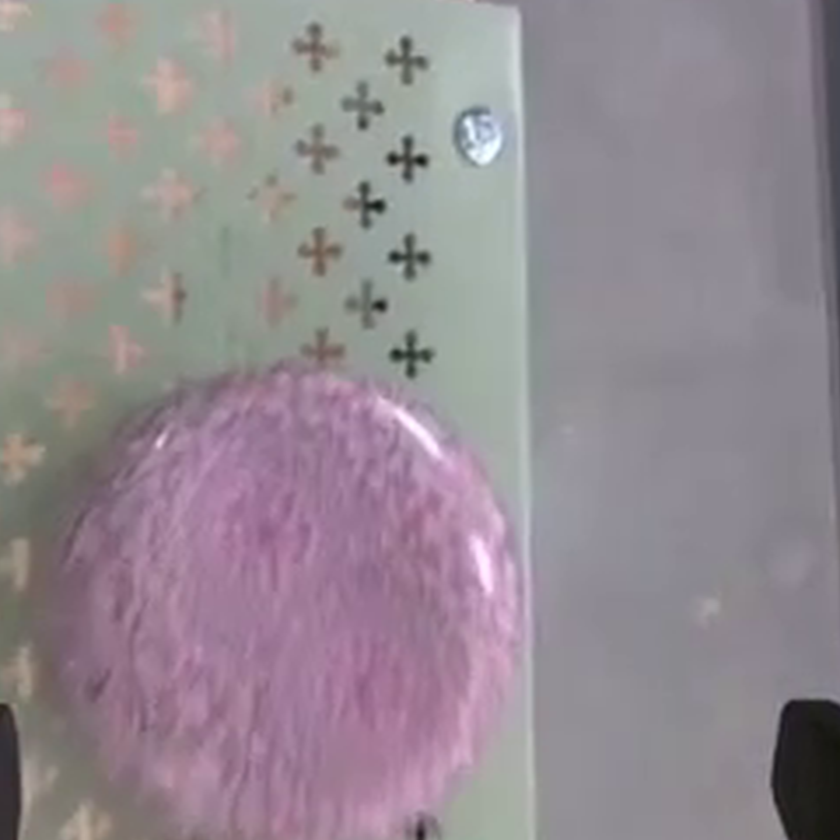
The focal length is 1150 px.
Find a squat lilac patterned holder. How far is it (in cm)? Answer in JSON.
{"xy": [292, 624], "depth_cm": 14.1}
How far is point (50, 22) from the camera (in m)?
0.169
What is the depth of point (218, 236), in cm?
17.9
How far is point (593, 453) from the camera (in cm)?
134.0
